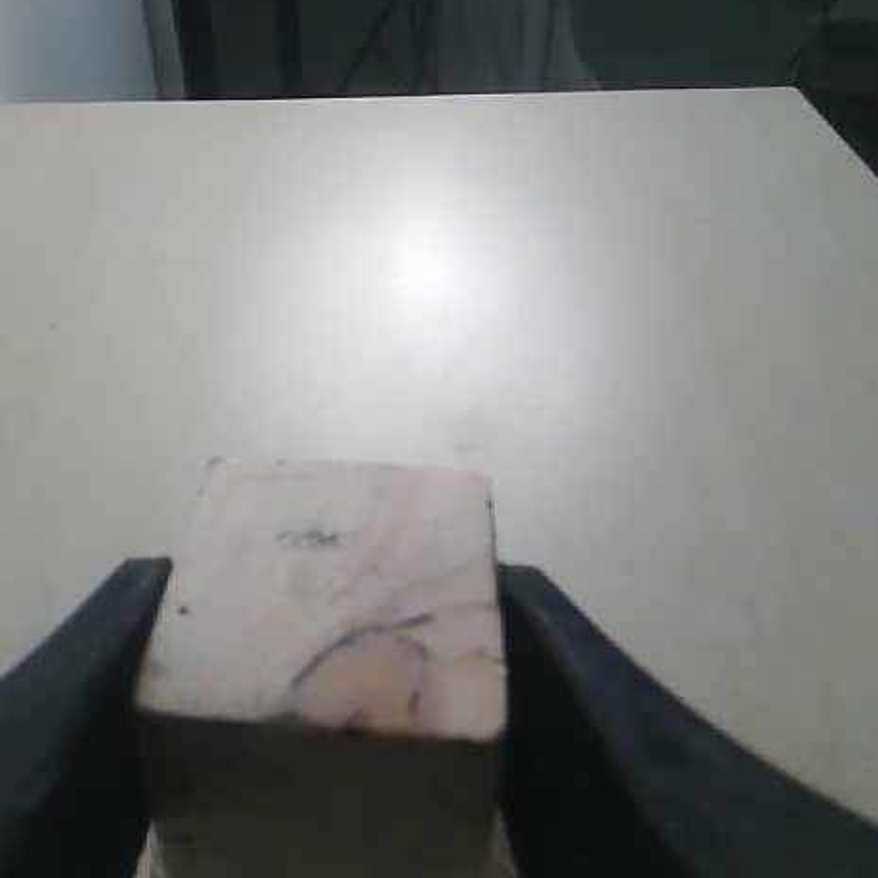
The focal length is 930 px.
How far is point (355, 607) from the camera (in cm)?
10.5
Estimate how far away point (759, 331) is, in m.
0.53
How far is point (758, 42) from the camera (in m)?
2.05
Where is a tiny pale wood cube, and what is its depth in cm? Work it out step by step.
Pixel: (321, 690)
Edge pixels: (142, 669), (503, 669)
Apparent size = 503 - 142 = 361 px
True size ≈ 3.6 cm
Depth = focal length × true size / apparent size = 930 × 3.6 / 361 = 9.3 cm
